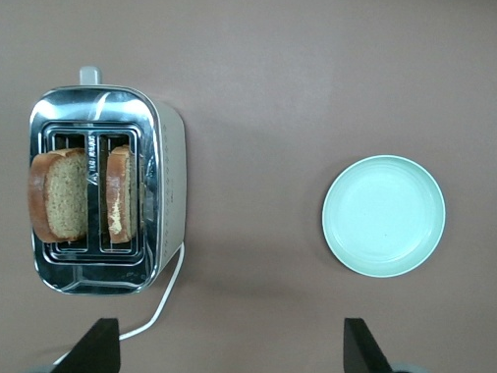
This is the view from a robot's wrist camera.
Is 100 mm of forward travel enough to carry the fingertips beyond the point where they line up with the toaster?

No.

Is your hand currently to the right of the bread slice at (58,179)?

Yes.

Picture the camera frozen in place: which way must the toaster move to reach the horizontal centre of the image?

right

